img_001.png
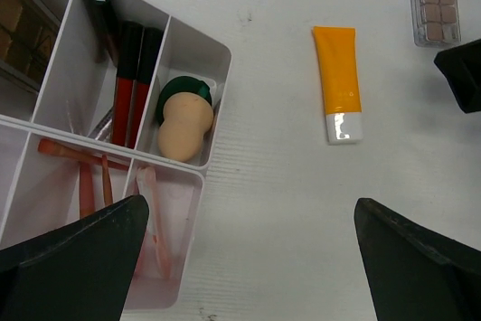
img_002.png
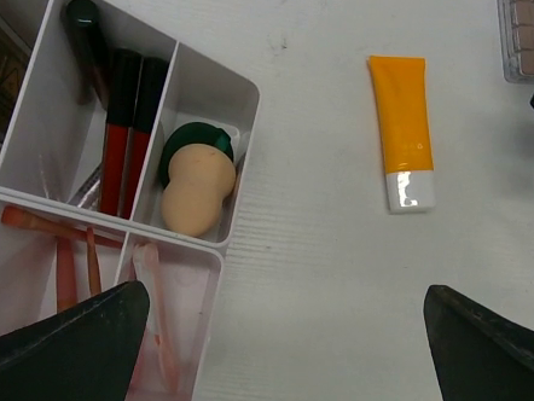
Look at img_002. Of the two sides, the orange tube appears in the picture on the right.
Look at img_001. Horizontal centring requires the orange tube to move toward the left.
